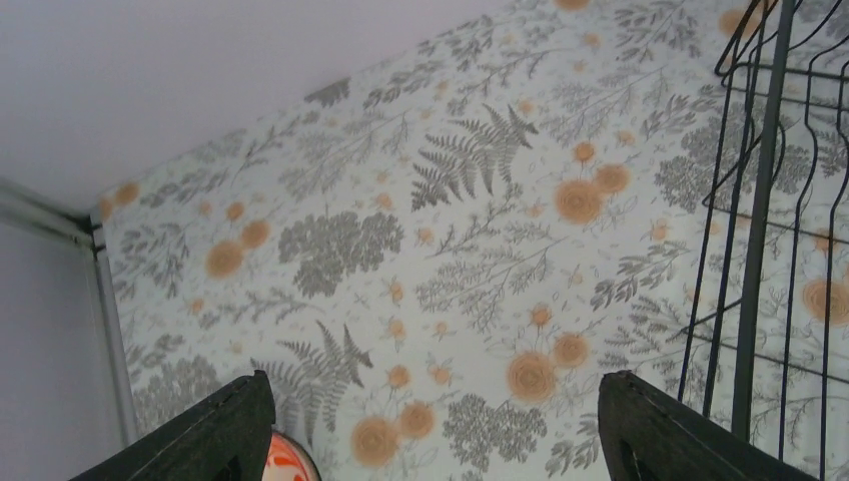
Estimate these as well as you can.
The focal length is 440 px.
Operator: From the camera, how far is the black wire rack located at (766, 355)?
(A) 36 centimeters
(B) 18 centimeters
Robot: (A)
